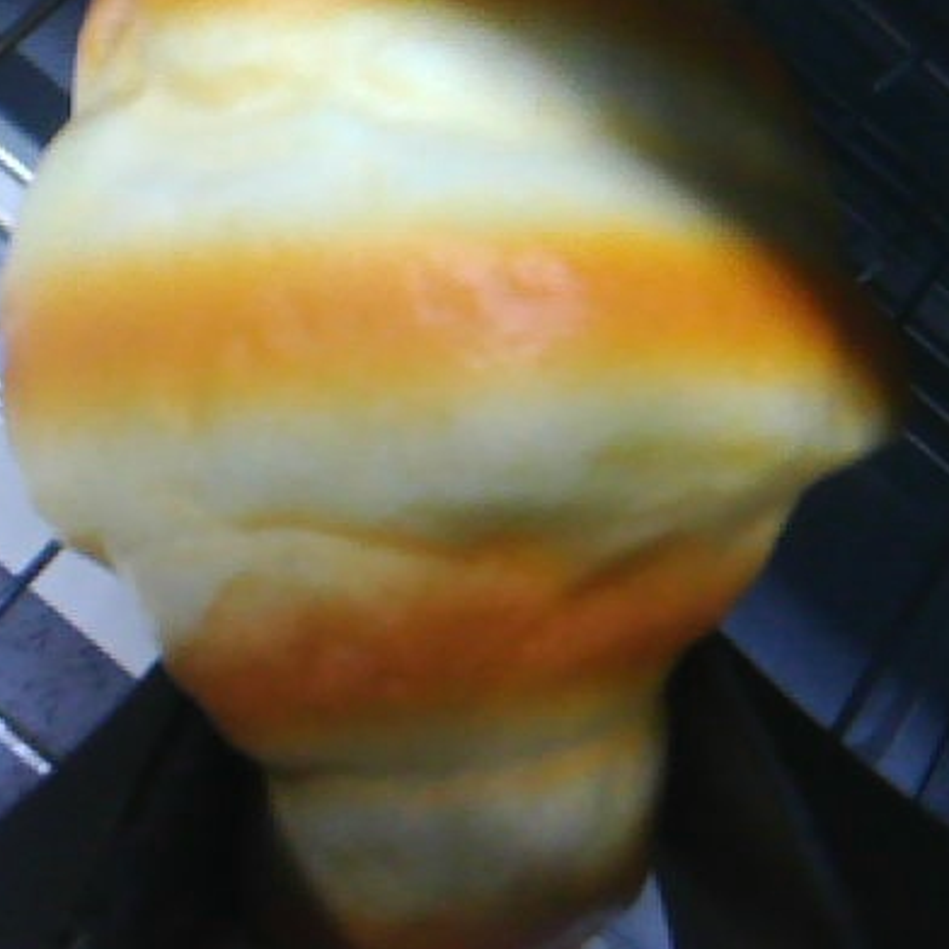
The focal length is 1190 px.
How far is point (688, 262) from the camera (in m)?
0.084
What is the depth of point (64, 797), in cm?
8.5
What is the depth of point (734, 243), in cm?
8.6
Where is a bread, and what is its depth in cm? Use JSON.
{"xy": [444, 347], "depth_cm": 8.4}
